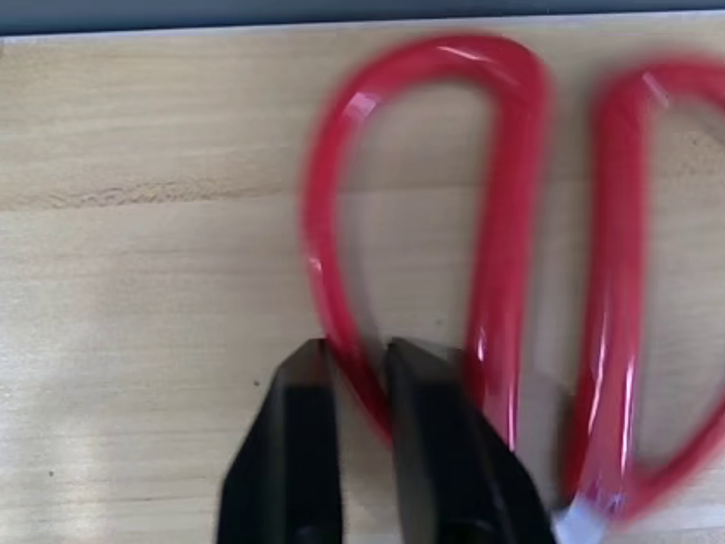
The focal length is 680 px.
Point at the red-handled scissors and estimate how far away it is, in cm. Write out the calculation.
Position in the image: (610, 487)
Edge pixels: (683, 482), (724, 63)
Size in pixels = √((724 − 683)² + (482 − 63)²) = 421 px
Actual size ≈ 8.9 cm
Distance from the camera = focal length × actual size ÷ size in pixels = 680 × 8.9 ÷ 421 = 14.4 cm
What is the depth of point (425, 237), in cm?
14.6
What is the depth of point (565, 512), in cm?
14.5
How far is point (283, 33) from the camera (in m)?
0.14
